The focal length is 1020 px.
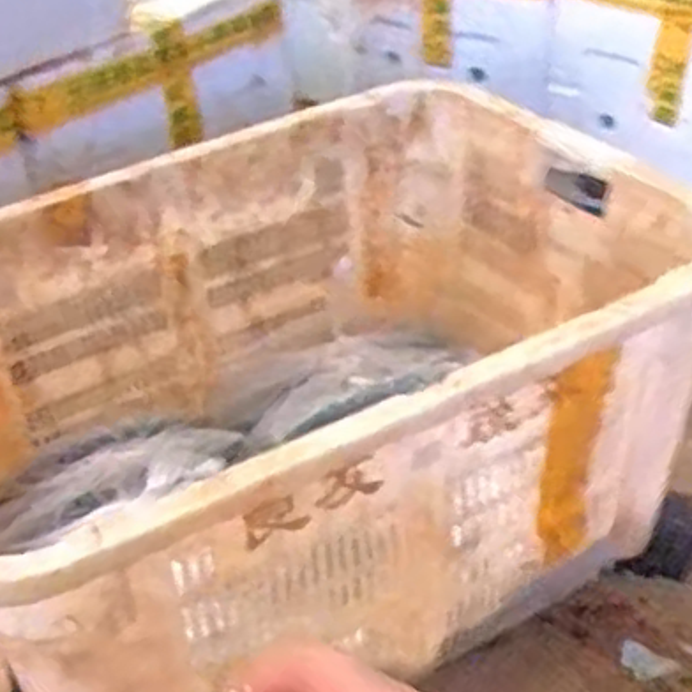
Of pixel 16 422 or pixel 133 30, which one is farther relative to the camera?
pixel 133 30

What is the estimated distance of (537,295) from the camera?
1.086 metres

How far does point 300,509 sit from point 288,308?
0.504m

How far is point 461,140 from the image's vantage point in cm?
112.6

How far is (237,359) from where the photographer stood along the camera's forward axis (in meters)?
1.150

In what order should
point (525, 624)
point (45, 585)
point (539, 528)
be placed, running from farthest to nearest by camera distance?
point (525, 624), point (539, 528), point (45, 585)

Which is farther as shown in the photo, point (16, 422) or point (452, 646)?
point (16, 422)

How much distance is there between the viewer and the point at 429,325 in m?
1.213

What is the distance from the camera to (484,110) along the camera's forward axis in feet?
3.558

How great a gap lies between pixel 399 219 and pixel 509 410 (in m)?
0.474

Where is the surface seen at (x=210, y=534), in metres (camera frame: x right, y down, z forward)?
(-0.087, 0.121, 0.648)

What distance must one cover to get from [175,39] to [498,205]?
577 millimetres

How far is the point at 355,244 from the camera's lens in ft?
3.846

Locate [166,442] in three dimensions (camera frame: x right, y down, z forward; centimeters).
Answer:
(-18.7, 10.1, 105.4)

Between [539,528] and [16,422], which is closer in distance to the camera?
[539,528]

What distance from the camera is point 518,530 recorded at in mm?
841

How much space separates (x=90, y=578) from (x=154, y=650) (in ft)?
0.398

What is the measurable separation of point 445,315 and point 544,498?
0.402 meters

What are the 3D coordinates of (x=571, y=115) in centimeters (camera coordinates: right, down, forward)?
(36.0, -36.8, 171.3)

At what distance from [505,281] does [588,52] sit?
64.1 centimetres

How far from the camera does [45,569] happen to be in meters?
0.578

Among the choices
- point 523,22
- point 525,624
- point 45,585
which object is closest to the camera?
point 45,585

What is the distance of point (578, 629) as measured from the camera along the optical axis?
0.957m
